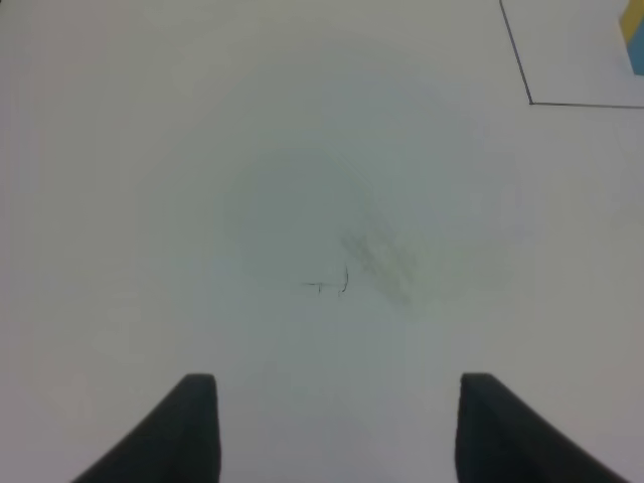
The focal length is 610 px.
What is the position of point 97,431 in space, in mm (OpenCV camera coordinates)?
(-126, 109, 349)

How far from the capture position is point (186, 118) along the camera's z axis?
1.621 feet

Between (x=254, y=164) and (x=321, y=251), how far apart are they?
94 millimetres

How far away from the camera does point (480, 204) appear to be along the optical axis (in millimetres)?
458

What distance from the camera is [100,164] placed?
46.2 centimetres

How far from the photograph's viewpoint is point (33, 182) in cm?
45.0

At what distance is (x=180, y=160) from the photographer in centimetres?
46.8

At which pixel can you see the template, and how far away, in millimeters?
(634, 41), 566 millimeters

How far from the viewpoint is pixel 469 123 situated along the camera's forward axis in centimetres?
50.8

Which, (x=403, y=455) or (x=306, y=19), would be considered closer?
(x=403, y=455)

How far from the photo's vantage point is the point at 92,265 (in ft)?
1.350

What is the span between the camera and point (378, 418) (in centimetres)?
36.1

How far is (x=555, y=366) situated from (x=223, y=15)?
1.368 feet

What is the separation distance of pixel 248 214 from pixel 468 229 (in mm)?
160

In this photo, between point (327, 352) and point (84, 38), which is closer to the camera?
point (327, 352)

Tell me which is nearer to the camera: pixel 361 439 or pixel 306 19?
pixel 361 439

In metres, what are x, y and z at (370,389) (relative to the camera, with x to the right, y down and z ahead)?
(0.030, 0.092, 0.371)

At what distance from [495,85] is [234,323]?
12.46 inches
